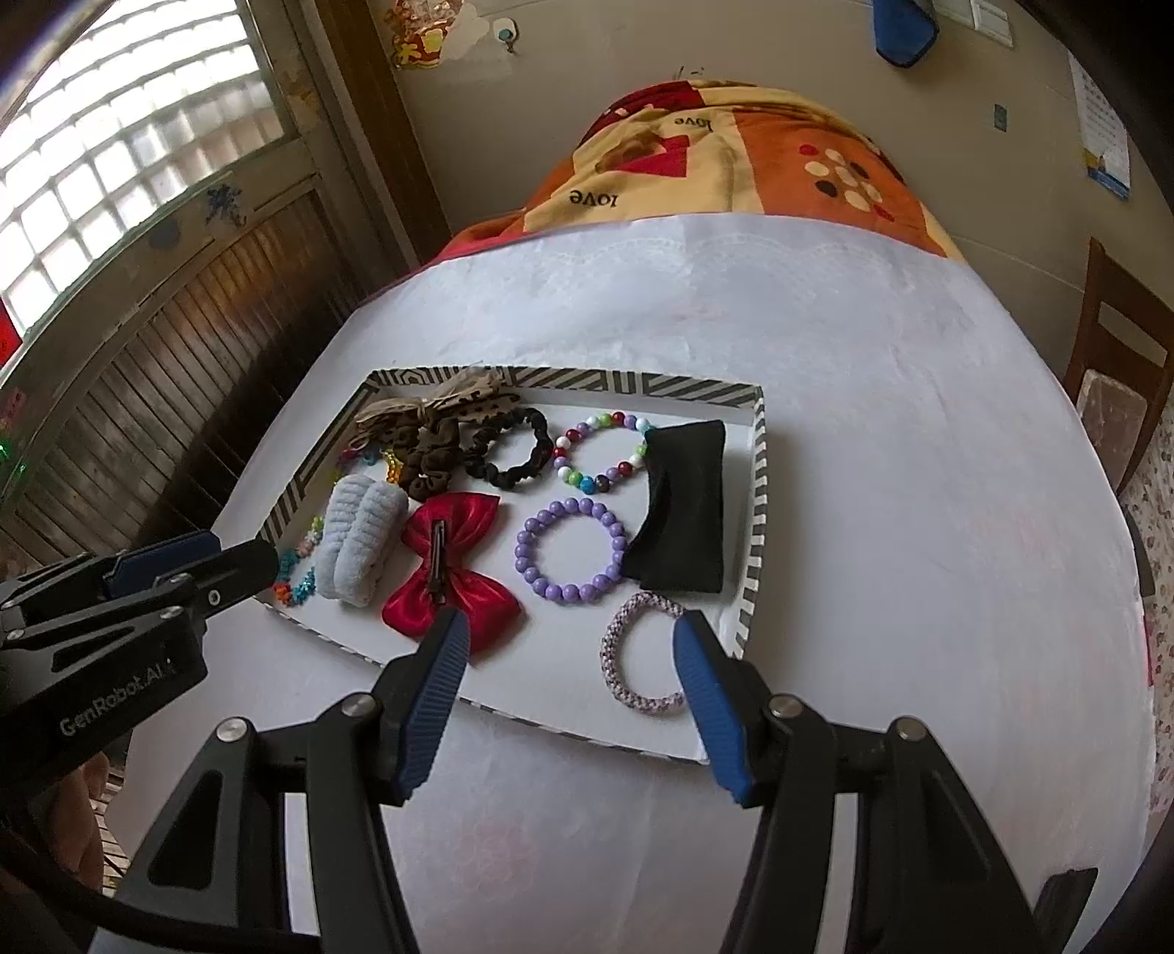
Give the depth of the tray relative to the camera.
22.3 cm.

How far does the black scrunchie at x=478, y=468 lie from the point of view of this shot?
30.5 cm.

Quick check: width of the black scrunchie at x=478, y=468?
6.3 cm.

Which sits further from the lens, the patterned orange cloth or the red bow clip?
The patterned orange cloth.

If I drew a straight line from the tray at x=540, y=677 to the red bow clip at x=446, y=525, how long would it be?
10.9 cm.

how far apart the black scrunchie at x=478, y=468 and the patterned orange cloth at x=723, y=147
49.6 cm.

